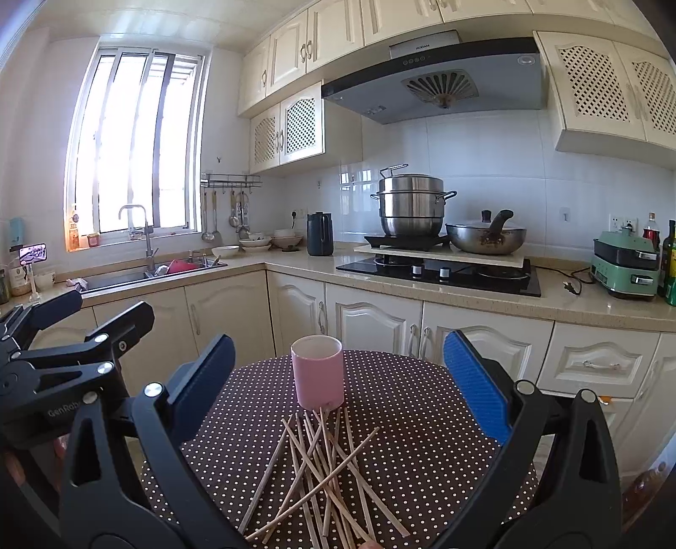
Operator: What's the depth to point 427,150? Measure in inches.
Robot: 48.2 in
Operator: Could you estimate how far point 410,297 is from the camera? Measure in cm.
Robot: 77.4 cm
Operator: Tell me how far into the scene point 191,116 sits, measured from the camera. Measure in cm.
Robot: 139.6 cm
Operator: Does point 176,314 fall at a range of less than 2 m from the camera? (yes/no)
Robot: yes
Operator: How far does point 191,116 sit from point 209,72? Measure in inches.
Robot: 14.2 in
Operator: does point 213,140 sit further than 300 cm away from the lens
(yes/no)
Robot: no
